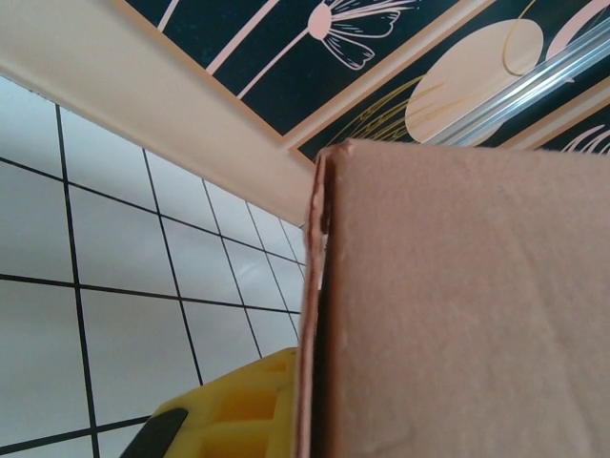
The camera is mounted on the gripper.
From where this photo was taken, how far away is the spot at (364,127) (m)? Depth: 0.629 m.
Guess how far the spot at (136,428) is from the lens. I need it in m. It's 0.251 m away.
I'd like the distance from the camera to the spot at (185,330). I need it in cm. Maybe 34.0 cm.
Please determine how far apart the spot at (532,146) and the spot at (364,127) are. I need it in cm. Best guess: 33.3 cm.
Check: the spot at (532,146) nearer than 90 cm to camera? Yep
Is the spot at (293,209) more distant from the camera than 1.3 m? Nope
